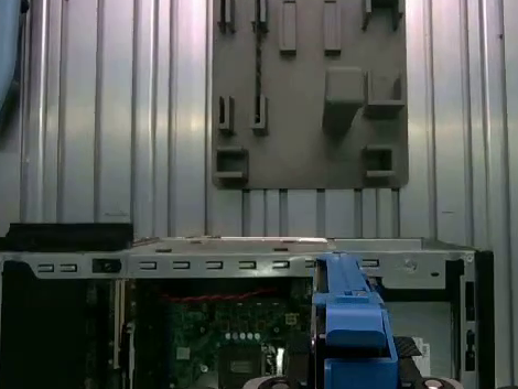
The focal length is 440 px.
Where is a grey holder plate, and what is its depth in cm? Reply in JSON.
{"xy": [309, 115], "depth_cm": 46.5}
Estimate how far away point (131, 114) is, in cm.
47.2
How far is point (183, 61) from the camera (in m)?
0.47
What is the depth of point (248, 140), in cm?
46.3
